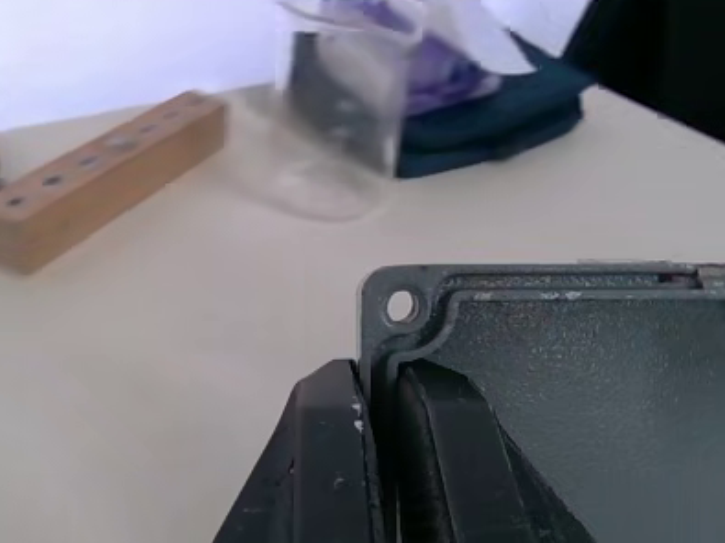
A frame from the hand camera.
the lid @ <637, 488> → the spot at <6, 160> length - 43.3 centimeters.
the spot at <467, 487> → the spot at <489, 26> length - 51.0 centimeters.
the spot at <628, 373> → the spot at <256, 195> length - 38.4 centimeters.
the spot at <465, 380> → the spot at <577, 371> length - 2.9 centimeters.
depth of the lid @ <637, 488> - 10.8 centimeters.
